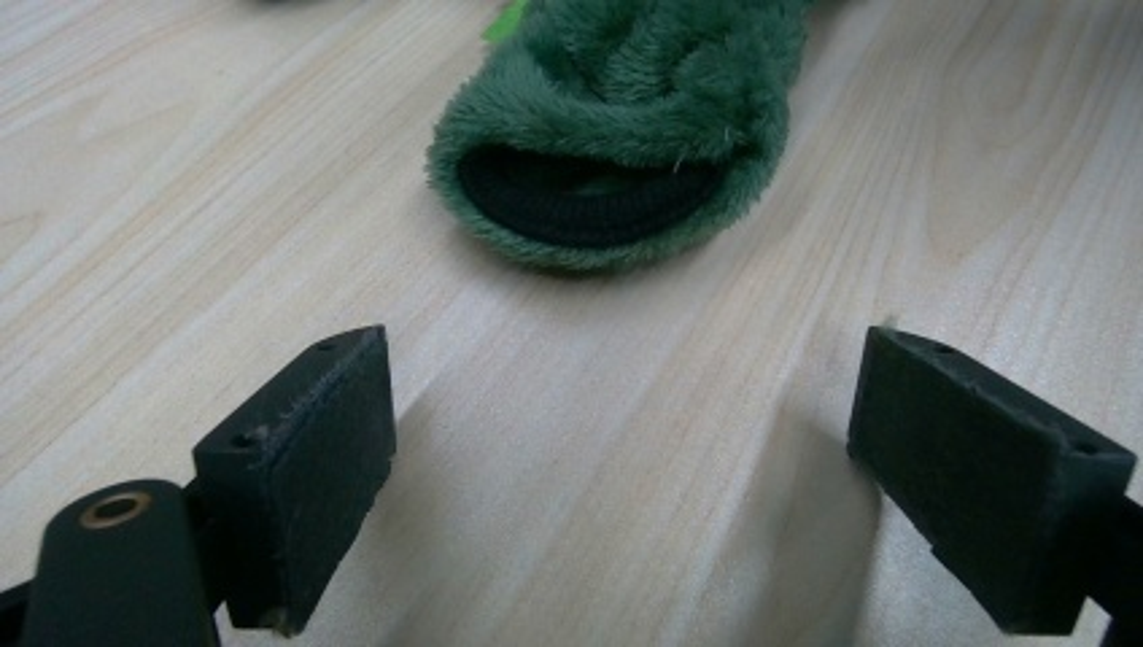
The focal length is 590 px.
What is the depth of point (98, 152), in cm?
13.6
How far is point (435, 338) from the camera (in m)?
0.113
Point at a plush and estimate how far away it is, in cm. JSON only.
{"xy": [607, 141], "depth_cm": 10.8}
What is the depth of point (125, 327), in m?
0.114
